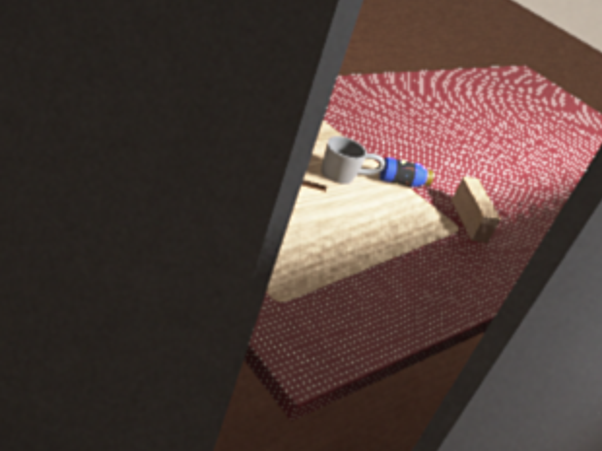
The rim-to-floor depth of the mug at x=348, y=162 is 48 millimeters.
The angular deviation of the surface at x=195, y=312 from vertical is 0 deg.
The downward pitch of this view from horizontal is 34 deg.
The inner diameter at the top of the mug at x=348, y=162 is 65 millimeters.
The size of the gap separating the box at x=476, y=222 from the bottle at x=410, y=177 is 47 millimeters.
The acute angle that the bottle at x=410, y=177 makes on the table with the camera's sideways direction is 5 deg.
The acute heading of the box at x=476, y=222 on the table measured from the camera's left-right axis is 83 deg.
